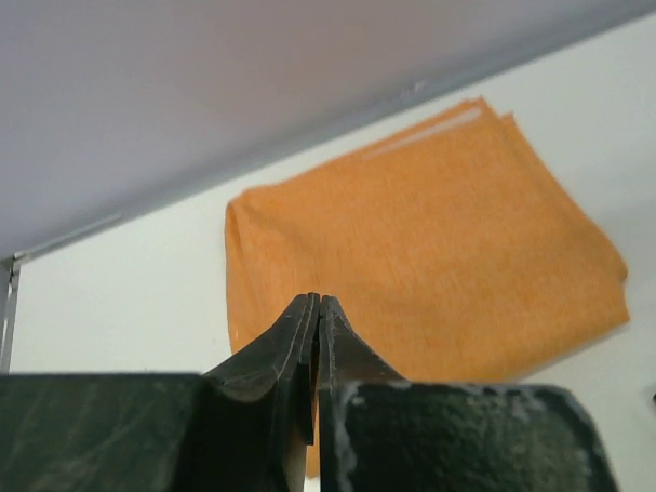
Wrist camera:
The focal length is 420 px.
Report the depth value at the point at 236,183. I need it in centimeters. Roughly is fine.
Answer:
About 63 cm from the camera.
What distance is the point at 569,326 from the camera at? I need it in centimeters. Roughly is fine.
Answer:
Around 39 cm.
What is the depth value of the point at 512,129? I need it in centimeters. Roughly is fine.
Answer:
Somewhere near 56 cm.
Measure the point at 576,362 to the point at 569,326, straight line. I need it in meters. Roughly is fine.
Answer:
Around 0.05 m, point to point.
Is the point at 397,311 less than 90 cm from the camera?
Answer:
Yes
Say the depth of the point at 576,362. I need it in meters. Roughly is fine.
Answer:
The camera is 0.40 m from the point at 576,362.
